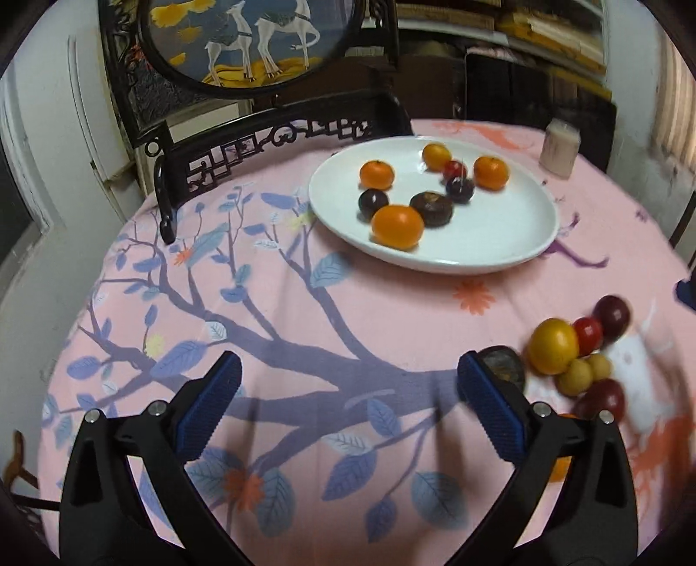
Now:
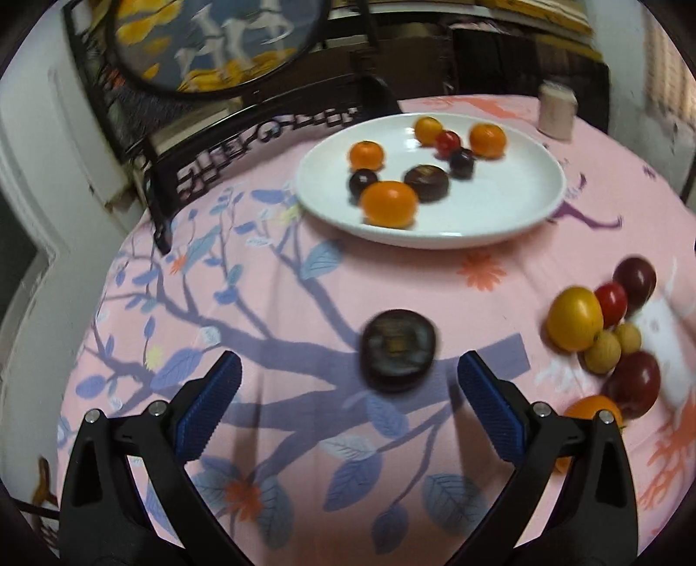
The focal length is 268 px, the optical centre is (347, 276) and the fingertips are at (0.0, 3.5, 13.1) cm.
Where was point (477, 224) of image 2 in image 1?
[474, 254]
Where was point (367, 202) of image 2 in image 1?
[377, 222]
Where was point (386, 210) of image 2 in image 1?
[395, 233]
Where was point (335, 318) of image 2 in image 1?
[340, 327]
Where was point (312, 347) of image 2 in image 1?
[319, 351]
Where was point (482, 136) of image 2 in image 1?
[487, 169]
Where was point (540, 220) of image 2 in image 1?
[531, 256]
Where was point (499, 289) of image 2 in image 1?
[488, 314]
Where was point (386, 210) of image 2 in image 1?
[395, 232]
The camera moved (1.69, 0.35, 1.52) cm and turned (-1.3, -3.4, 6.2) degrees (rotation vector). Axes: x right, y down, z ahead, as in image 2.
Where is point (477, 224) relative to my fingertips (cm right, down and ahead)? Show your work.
Match in image 1: (474, 254)
Lens distortion: too large to triangulate
Estimated depth ≈ 18.4 cm
Right of the camera ≈ 9.9 cm
Down from the camera ≈ -3.9 cm
From the fingertips = (right, down, depth) - fingertips = (9.9, -3.9, 18.4) - (0.0, 3.5, 13.1) = (9.9, -7.4, 5.3) cm
Between the fingers? no
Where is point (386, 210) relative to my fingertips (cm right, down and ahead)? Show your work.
Match in image 1: (395, 233)
Lens distortion: small
With the camera's turn undone = (395, 233) rotated by (1.3, 3.4, -6.2) degrees = (406, 220)
Parallax in x = 406 - 386 = 20 px
Pixels from centre = 406 - 347 = 59 px
Depth = (focal length * move right - pixels from centre * move ahead) / parallax = (268 * 1.69 - 59 * 1.52) / 20 = (452.92 - 89.68) / 20 = 363.24 / 20 = 18.2 cm
Right of the camera ≈ 2.7 cm
Down from the camera ≈ -4.6 cm
From the fingertips = (right, down, depth) - fingertips = (2.7, -4.6, 18.2) - (0.0, 3.5, 13.1) = (2.7, -8.1, 5.1) cm
Between the fingers? no
